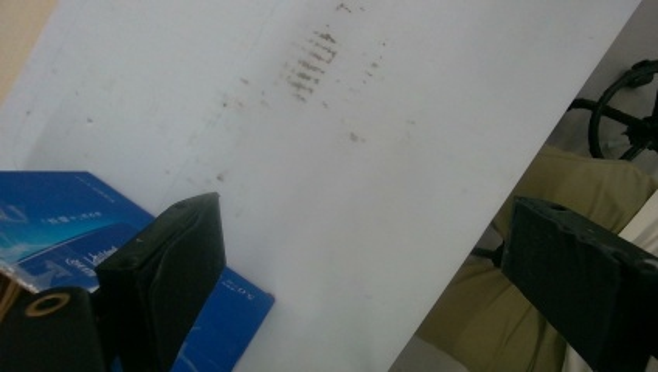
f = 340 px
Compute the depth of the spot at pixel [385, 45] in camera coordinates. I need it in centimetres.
about 33.7 centimetres
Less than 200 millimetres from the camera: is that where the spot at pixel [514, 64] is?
no
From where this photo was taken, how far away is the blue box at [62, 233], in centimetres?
about 24.7 centimetres
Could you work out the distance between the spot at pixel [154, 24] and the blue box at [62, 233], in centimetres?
about 22.9 centimetres
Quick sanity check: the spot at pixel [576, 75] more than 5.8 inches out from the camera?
yes
